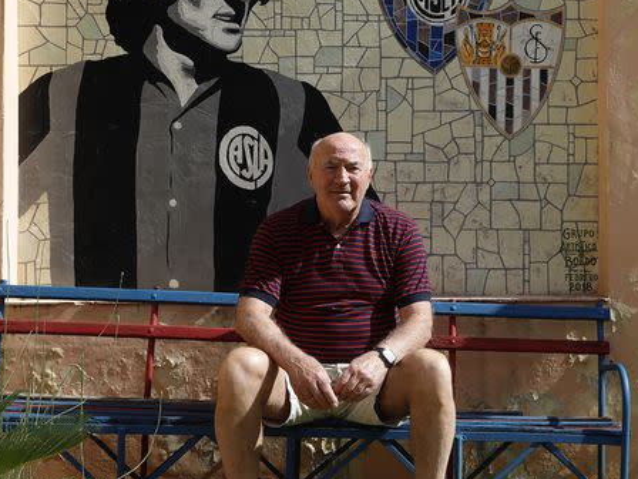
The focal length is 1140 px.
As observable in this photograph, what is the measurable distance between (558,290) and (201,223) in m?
1.71

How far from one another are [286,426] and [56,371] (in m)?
1.49

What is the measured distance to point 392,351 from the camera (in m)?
4.16

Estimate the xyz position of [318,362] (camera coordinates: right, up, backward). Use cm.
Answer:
(0, -45, -423)

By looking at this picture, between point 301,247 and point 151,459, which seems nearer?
point 301,247

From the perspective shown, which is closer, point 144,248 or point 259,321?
point 259,321

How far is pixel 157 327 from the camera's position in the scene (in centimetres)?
515

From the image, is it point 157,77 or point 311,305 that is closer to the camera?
point 311,305

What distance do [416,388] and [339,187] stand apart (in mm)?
815

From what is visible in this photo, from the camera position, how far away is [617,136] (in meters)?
5.11

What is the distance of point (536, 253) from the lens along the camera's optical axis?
5327 millimetres

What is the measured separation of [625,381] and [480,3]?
194cm

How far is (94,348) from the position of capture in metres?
5.34

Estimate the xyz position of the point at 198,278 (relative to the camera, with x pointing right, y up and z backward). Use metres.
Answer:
(-0.56, -0.18, -5.40)

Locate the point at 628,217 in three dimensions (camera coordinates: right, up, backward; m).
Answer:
(1.41, 0.10, -5.11)

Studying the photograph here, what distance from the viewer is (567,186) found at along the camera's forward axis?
532cm

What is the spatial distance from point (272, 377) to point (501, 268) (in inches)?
62.6

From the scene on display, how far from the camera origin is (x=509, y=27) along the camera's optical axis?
5.33 m

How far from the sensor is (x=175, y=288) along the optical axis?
5424mm

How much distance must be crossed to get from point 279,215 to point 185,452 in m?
1.17

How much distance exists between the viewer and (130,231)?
543 cm
